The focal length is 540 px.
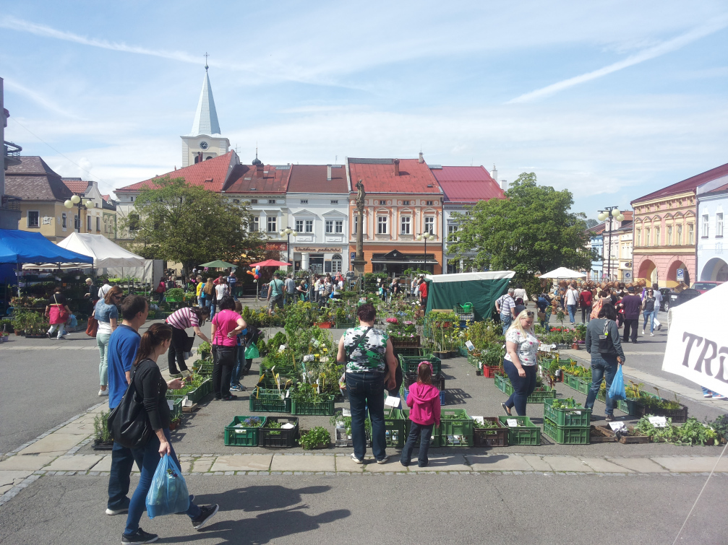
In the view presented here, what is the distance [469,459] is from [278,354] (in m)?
4.72

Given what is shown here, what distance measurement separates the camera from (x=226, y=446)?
636 centimetres

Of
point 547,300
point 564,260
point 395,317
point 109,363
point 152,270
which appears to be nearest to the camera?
point 109,363

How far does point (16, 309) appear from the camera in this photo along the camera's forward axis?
16094mm

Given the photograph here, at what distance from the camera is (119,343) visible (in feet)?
14.8

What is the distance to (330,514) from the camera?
15.3ft

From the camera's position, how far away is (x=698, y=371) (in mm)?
3814

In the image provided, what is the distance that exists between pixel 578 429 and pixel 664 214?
44104 millimetres

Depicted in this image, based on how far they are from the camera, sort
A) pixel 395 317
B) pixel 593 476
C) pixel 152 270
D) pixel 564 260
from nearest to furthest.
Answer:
pixel 593 476 → pixel 395 317 → pixel 152 270 → pixel 564 260

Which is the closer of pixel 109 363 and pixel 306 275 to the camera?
pixel 109 363

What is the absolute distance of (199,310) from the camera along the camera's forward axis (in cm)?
902

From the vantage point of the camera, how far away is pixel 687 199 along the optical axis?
41.0m

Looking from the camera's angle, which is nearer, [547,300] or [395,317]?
[395,317]

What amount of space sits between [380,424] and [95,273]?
2261cm

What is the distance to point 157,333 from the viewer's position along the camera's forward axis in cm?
420

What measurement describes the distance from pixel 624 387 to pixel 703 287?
26624mm

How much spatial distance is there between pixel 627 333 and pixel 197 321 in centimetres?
1276

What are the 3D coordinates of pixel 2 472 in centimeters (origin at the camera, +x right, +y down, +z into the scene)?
(-370, 205, 548)

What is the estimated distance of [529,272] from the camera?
36750 millimetres

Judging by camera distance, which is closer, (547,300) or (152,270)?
(547,300)

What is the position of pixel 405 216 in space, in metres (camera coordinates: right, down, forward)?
(3.96, -5.35, 51.56)

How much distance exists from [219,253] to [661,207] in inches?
1409

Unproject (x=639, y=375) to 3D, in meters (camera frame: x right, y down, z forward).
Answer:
(5.80, 2.16, 11.30)
